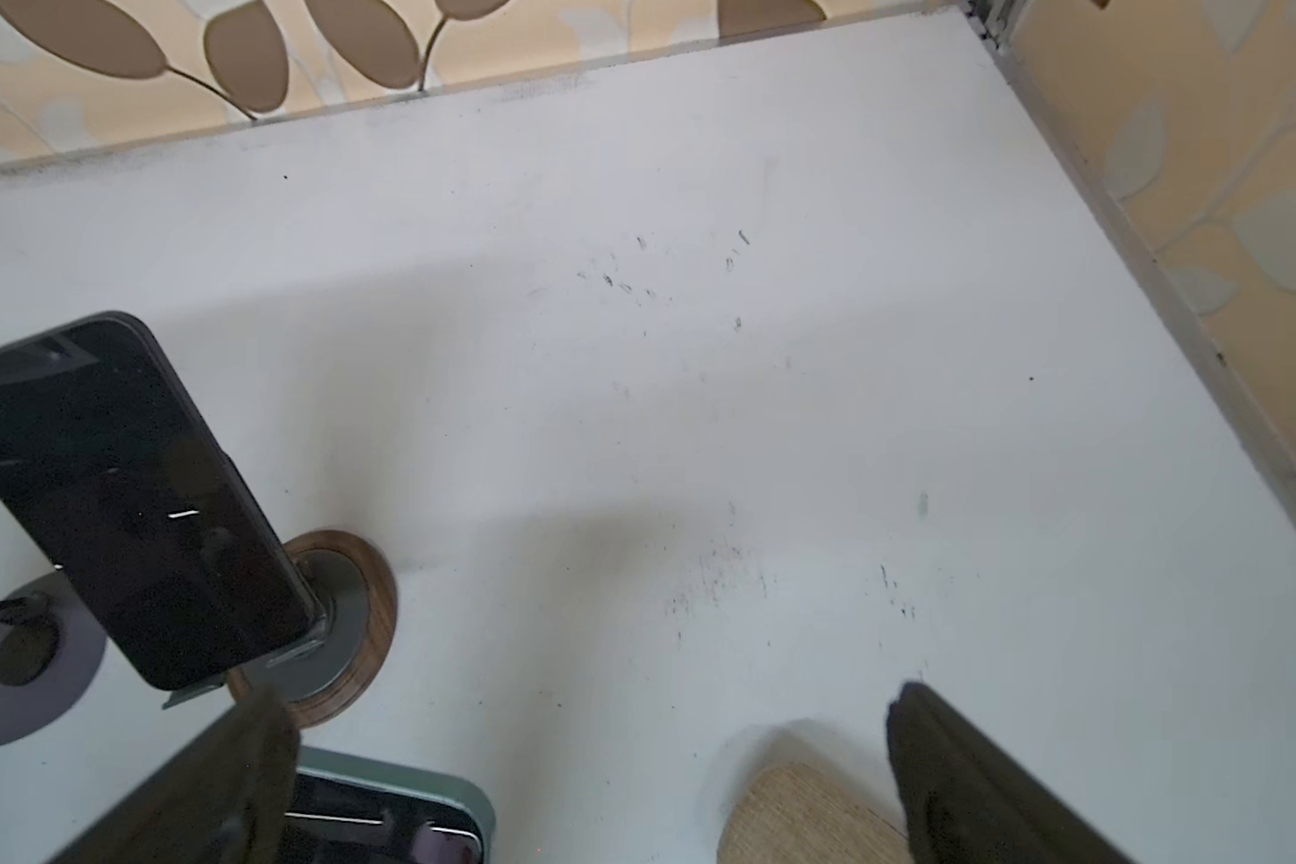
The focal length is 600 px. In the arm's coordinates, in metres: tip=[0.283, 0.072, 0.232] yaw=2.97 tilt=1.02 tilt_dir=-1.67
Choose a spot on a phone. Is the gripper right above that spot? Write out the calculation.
Phone: at (67, 414)
Spot straight below the gripper: (639, 746)
Offset right in the picture ≈ -0.191 m
Offset up in the picture ≈ 0.093 m
Picture right, in the arm's axes = (cos(yaw), sin(yaw)) = (cos(2.97), sin(2.97)) = (-0.985, 0.171)
Picture up, in the arm's axes = (-sin(yaw), cos(yaw)) = (-0.171, -0.985)
Move = offset right × picture right + offset up × picture up = -0.191 × (-0.985, 0.171) + 0.093 × (-0.171, -0.985) = (0.172, -0.124) m
New position = tip + move = (0.283, 0.072) + (0.172, -0.124) = (0.455, -0.052) m
Length of the move = √(0.172² + (-0.124)²) = 0.212 m
Lined up (within 0.02 m)? 0.212 ≥ 0.02, so no
